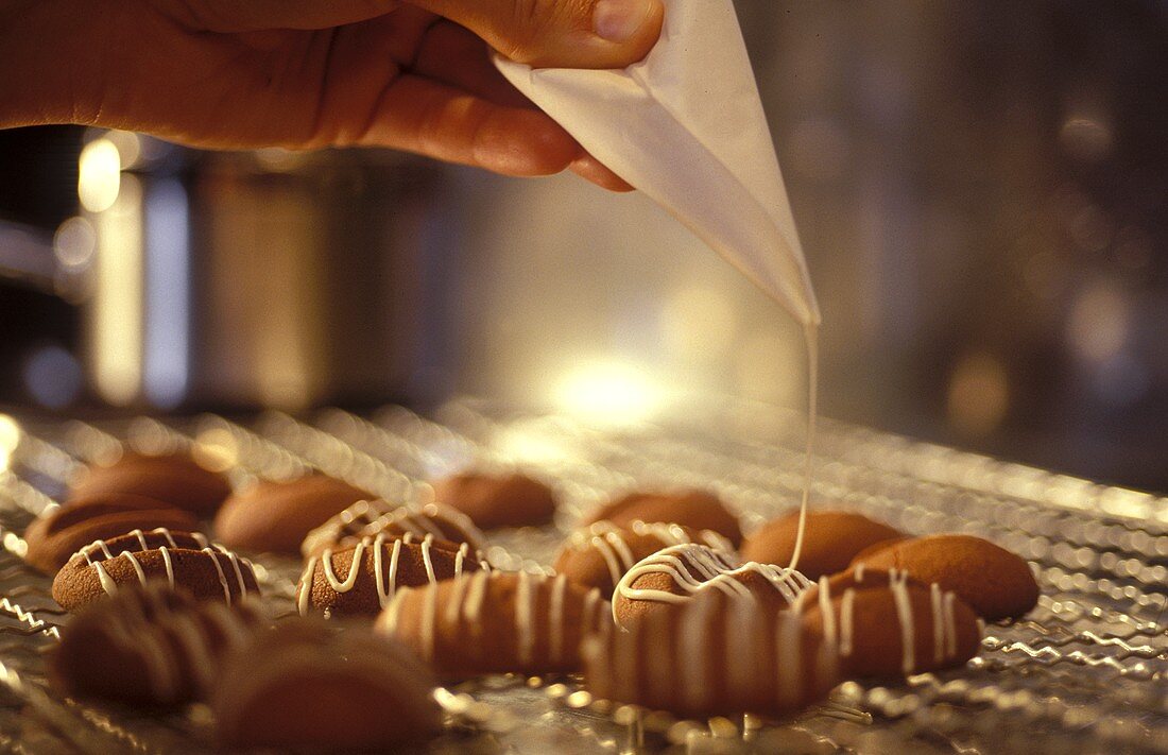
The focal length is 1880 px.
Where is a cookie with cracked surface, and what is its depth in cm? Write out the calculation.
Location: (498, 623)
Edge pixels: (376, 625), (610, 620)
Size in the image = √((610 − 376)² + (625 − 620)²) = 234 px
Physical size ≈ 5.2 cm
Depth = focal length × physical size / size in the image = 1880 × 5.2 / 234 = 41.8 cm
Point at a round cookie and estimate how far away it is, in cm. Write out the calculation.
Location: (714, 659)
Edge pixels: (585, 662), (836, 659)
Size in the image = √((836 − 585)² + (662 − 659)²) = 251 px
Physical size ≈ 5.2 cm
Depth = focal length × physical size / size in the image = 1880 × 5.2 / 251 = 38.9 cm
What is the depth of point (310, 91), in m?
0.57
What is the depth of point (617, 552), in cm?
50.1
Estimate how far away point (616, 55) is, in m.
0.47
